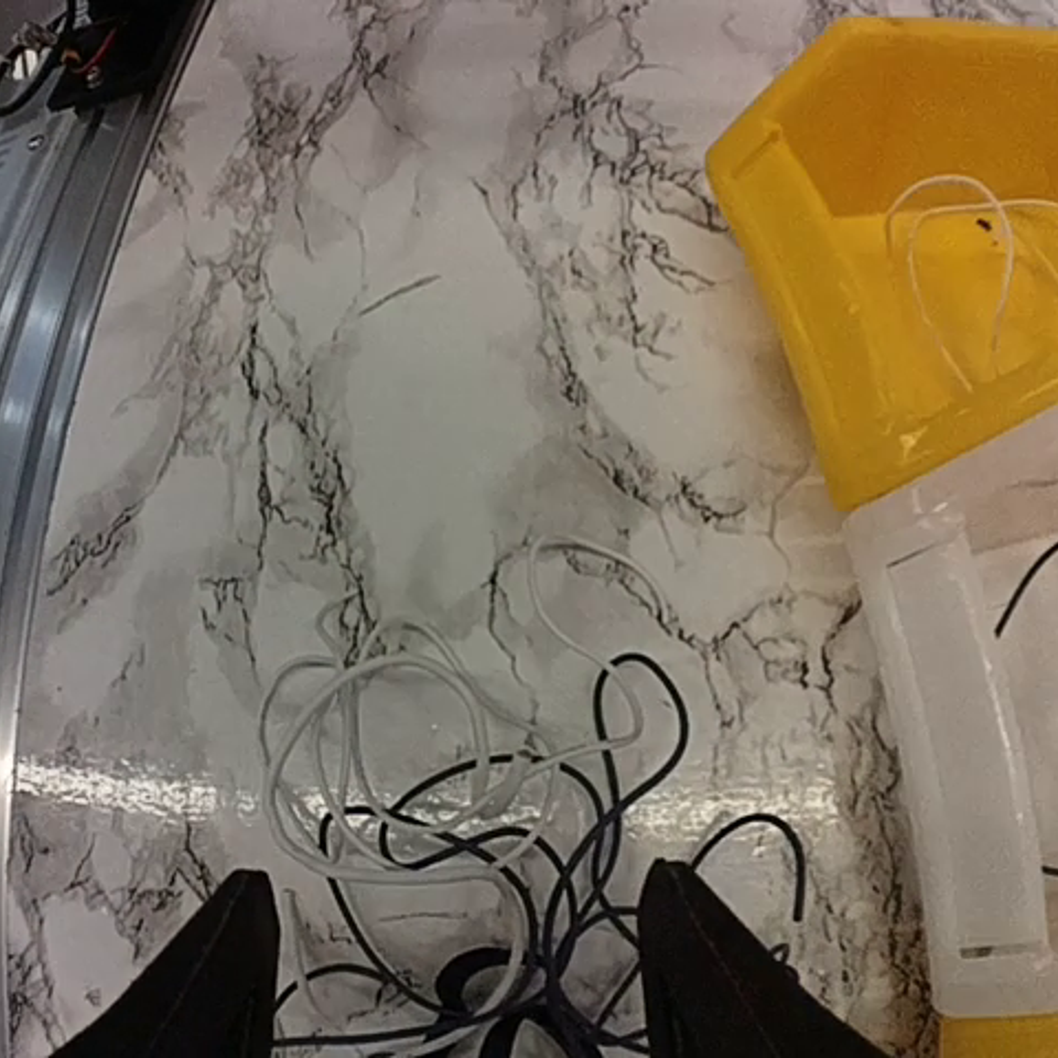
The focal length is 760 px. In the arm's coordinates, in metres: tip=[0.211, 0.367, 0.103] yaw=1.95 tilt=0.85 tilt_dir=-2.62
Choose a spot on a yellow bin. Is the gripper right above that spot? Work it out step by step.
Yellow bin: pixel (895, 100)
Spot straight below the gripper: (514, 865)
Error right in the image: about 0.127 m
Error up in the image: about 0.193 m
Image right, in the arm's axes = (cos(yaw), sin(yaw)) = (cos(1.95), sin(1.95)) = (-0.370, 0.929)
Image up, in the arm's axes = (-sin(yaw), cos(yaw)) = (-0.929, -0.370)
Move = error right * image right + error up * image up = 0.127 * (-0.370, 0.929) + 0.193 * (-0.929, -0.370) = (-0.226, 0.047) m
Goal = tip + move = (0.211, 0.367) + (-0.226, 0.047) = (-0.015, 0.414) m
Length of the move = sqrt((-0.226)^2 + 0.047^2) = 0.231 m
Lined up (within 0.02 m)? 0.231 >= 0.02, so no
